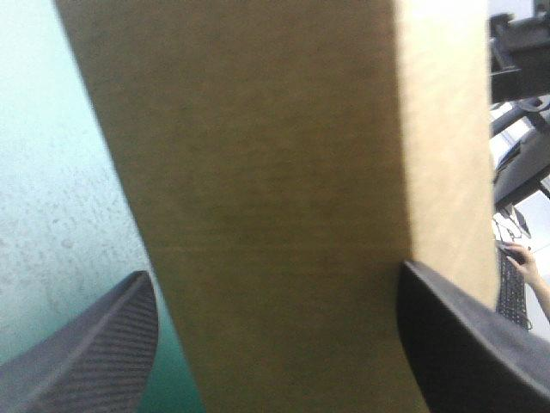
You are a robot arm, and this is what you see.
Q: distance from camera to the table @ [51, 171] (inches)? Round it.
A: The table @ [51, 171] has a depth from the camera of 16 inches.
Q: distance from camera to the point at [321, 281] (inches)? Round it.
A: The point at [321, 281] has a depth from the camera of 5 inches.
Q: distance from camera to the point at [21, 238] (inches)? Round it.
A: The point at [21, 238] has a depth from the camera of 14 inches.
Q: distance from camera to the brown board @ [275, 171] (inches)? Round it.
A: The brown board @ [275, 171] has a depth from the camera of 5 inches.
